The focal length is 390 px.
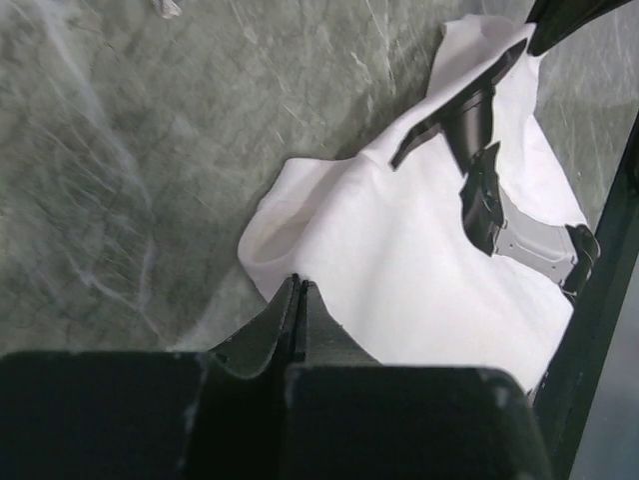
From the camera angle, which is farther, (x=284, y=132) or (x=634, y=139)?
(x=634, y=139)

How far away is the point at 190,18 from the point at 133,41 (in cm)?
2.6

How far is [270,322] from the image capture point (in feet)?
0.327

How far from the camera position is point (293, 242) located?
0.179 metres

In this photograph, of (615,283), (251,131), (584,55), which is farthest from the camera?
(615,283)

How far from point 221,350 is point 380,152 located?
0.135 metres

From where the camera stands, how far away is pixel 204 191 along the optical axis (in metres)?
0.170

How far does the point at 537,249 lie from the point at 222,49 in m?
0.243

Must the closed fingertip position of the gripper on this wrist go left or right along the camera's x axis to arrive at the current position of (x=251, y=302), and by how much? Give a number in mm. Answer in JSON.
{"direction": "left", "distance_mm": 26}

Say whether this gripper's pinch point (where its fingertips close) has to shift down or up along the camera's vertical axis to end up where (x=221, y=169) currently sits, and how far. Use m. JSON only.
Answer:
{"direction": "up", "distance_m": 0.050}

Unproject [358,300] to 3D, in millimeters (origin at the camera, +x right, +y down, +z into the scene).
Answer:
(19, 27, 185)

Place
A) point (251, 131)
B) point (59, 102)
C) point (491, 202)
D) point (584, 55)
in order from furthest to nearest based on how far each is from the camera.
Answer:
point (584, 55) > point (491, 202) > point (251, 131) > point (59, 102)

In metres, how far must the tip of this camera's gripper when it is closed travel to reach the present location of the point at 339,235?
0.036

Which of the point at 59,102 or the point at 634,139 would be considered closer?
the point at 59,102

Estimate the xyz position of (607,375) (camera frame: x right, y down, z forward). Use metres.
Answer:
(0.340, 0.156, 0.454)

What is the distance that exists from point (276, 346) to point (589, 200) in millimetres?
429

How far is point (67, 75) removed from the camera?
0.138 m

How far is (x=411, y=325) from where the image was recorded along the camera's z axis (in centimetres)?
21.0

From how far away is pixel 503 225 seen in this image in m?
0.254

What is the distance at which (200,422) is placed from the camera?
0.123 ft

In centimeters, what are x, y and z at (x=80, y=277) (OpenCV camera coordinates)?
(-8.9, 1.3, 14.6)

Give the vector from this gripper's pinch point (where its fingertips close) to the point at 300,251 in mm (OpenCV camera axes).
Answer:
(-2, -14, 16)

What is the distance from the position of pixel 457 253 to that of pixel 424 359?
63 mm

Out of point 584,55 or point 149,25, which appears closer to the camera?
point 149,25

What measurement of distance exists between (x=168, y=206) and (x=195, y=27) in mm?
75

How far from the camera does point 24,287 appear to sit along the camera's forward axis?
0.136 m

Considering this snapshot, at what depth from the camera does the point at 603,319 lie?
0.432 m
